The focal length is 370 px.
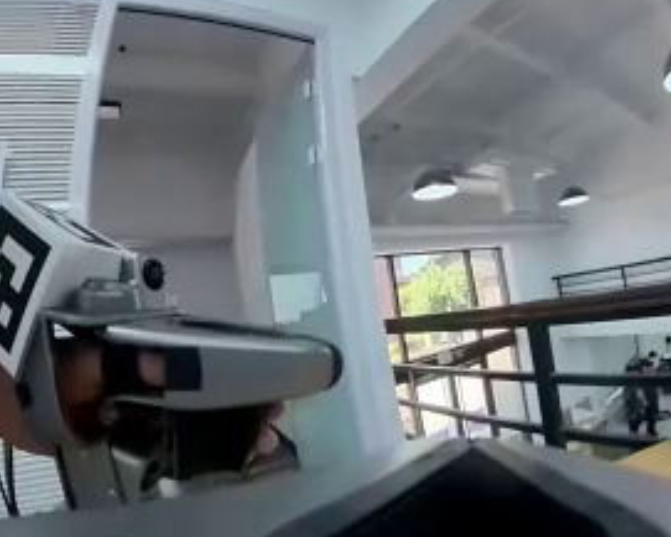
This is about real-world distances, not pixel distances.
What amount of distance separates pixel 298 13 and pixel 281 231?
100.0 centimetres

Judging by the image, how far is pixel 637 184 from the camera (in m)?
4.302

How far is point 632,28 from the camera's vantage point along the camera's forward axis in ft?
8.220

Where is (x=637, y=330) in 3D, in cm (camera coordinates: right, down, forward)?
(498.2, 113.0, 484.7)

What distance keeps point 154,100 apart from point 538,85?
3772 millimetres

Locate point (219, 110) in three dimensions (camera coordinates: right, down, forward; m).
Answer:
(-0.590, -0.745, 1.803)

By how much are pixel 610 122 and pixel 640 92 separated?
2.221ft

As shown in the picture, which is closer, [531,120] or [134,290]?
[134,290]

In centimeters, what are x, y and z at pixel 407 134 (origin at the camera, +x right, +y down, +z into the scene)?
(80.4, -163.1, 435.0)

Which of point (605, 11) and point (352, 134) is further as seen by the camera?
point (605, 11)

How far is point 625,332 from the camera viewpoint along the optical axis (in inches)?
197.22

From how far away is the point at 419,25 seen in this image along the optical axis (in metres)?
1.265

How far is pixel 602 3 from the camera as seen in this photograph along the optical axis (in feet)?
7.564

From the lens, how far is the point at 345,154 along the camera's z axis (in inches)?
61.00

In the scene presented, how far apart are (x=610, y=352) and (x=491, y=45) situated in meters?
5.439

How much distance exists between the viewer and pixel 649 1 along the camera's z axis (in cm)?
211.7

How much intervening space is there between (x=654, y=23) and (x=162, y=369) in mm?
4532

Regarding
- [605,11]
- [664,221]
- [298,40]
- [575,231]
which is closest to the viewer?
[298,40]

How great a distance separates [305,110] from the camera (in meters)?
1.638

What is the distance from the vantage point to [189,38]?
4.827ft

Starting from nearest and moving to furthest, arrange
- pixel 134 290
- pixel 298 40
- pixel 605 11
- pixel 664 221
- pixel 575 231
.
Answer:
pixel 134 290 < pixel 298 40 < pixel 605 11 < pixel 664 221 < pixel 575 231

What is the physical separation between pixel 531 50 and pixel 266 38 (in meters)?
2.929
